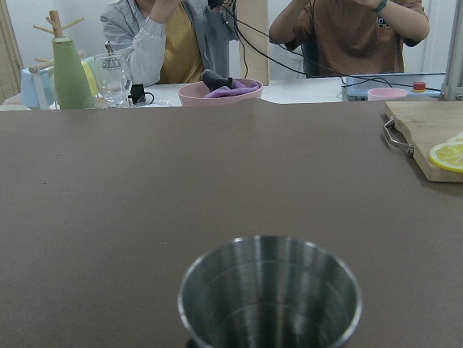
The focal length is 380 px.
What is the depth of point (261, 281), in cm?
12.3
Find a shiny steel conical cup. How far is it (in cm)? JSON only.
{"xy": [264, 291], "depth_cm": 12.3}
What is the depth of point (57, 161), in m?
0.51
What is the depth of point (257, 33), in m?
1.21
